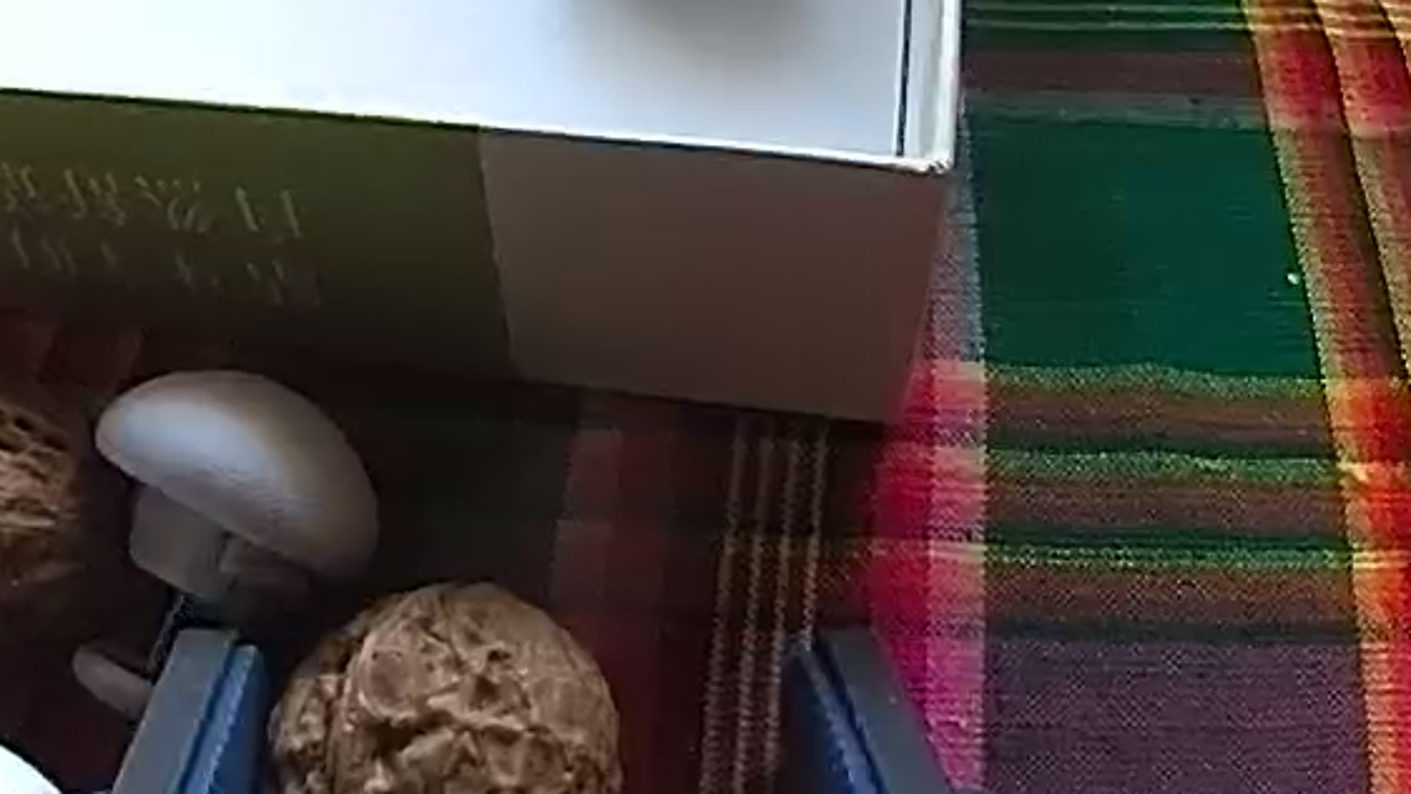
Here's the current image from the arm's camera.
- Reading the photo right to left like a line of Arabic text, do you come to the white mushroom before or after the photo's centre?
- After
- Would the NumPy slice img[:, img.shape[1] // 2:] include the white mushroom?
- No
